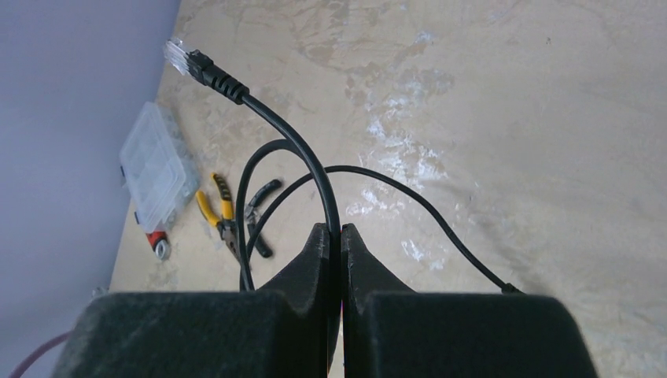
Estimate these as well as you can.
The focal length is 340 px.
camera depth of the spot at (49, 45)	22.8 inches
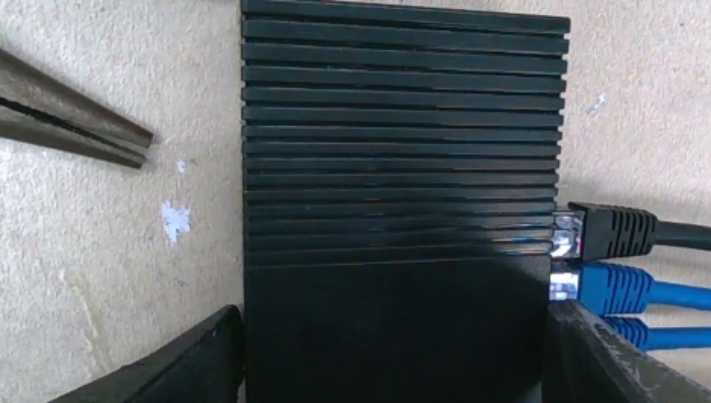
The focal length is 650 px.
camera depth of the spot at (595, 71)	6.4 inches
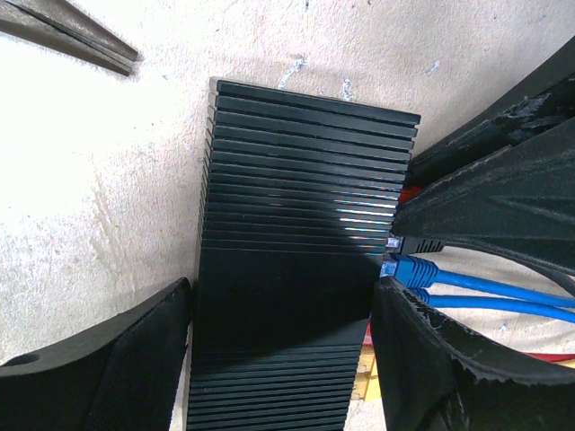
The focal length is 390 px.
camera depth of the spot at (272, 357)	5.5 inches
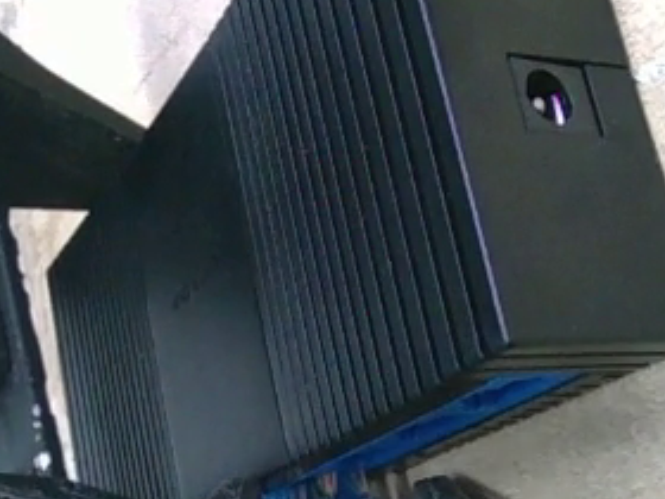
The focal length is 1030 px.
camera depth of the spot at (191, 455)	6.4 inches
